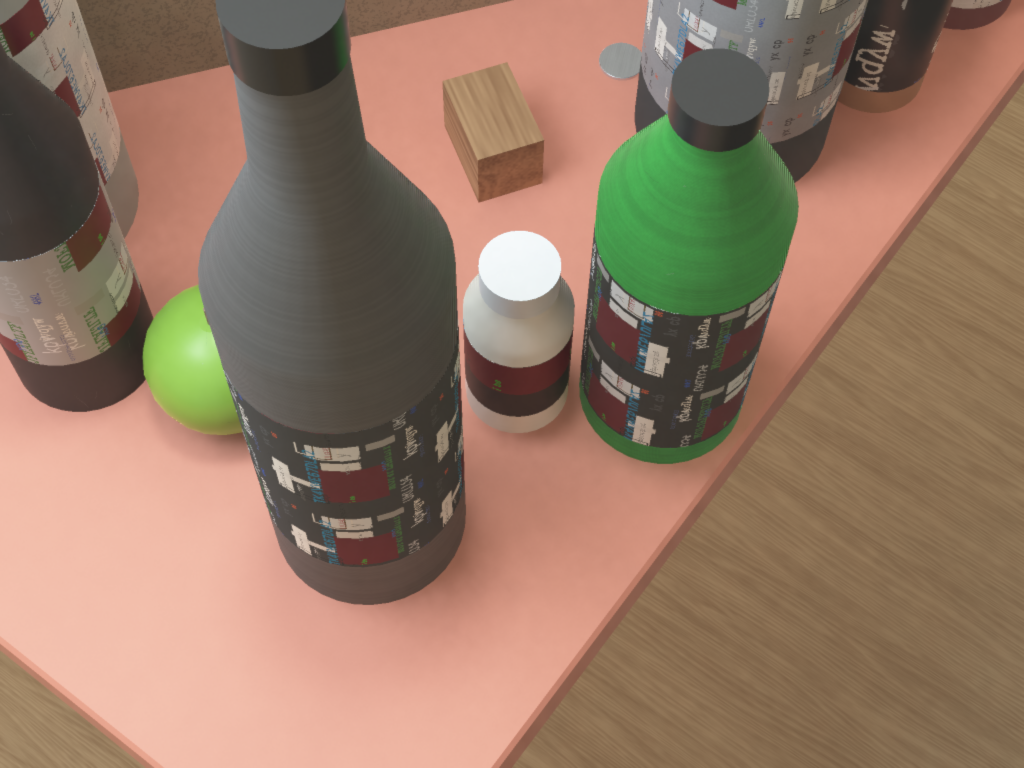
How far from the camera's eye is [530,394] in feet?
2.04

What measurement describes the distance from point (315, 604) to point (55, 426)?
13.5 cm

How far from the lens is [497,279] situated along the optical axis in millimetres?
575

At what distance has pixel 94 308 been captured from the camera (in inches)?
23.53

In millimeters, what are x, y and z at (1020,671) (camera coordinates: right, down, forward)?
(457, 259, 1431)

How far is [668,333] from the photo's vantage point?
0.55 meters

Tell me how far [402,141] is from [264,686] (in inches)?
10.15

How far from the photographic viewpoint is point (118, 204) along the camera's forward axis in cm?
67.8

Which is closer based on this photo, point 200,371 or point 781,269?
point 781,269

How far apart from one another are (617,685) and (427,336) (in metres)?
1.01

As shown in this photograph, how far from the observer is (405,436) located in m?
0.50

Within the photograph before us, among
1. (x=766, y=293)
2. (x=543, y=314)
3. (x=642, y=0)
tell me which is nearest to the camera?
(x=766, y=293)

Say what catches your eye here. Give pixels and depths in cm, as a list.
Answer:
- block (493,132): 68.4 cm

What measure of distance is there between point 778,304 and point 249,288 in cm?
30.6

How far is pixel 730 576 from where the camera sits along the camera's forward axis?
1471 millimetres

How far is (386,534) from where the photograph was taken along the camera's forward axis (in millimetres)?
559

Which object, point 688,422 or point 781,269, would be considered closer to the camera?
point 781,269

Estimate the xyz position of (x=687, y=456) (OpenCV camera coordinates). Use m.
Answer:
(0.071, 0.029, 0.642)
